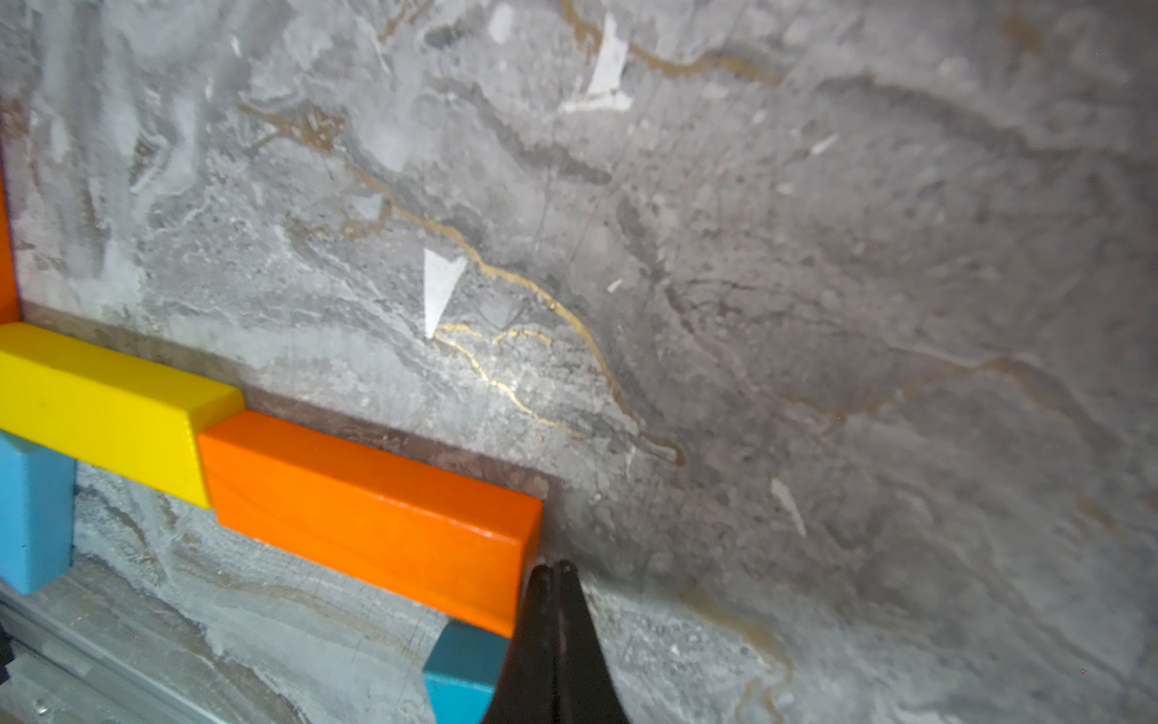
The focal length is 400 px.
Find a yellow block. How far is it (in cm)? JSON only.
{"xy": [102, 405], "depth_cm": 10.9}
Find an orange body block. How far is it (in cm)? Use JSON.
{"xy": [424, 531], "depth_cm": 9.2}
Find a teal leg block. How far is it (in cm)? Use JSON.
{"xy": [464, 665], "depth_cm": 10.8}
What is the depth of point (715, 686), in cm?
10.2
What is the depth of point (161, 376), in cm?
11.2
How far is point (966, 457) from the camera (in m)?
0.071
